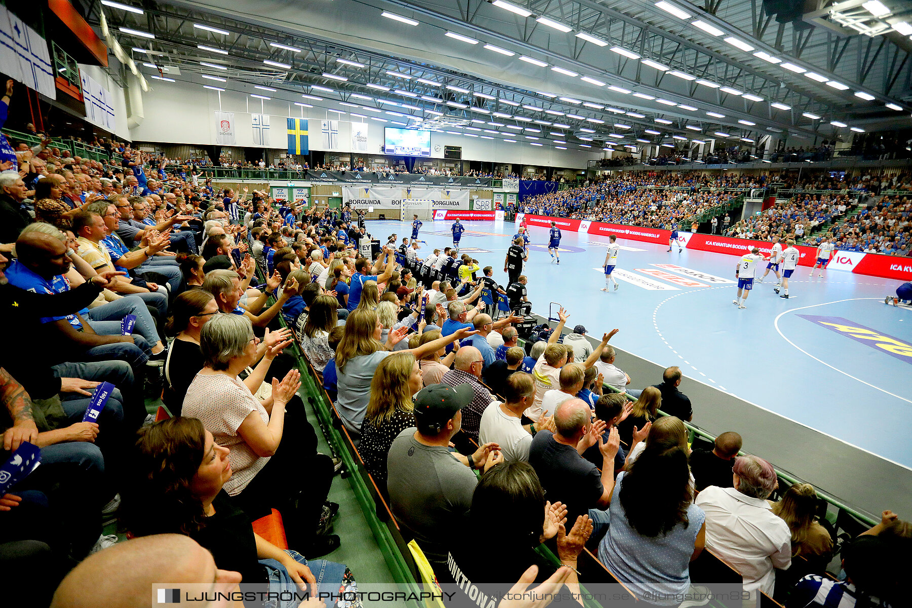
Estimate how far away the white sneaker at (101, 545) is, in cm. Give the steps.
Opposite edges: (90, 551), (118, 539)
Actual size across the line of sight ~ 15.2 cm
Size in the image = sqrt((118 - 90)**2 + (551 - 539)**2) = 30 px
Focal length ~ 410 px
Distance from the camera = focal length * actual size / size in the image = 410 * 15.2 / 30 = 207.7 cm
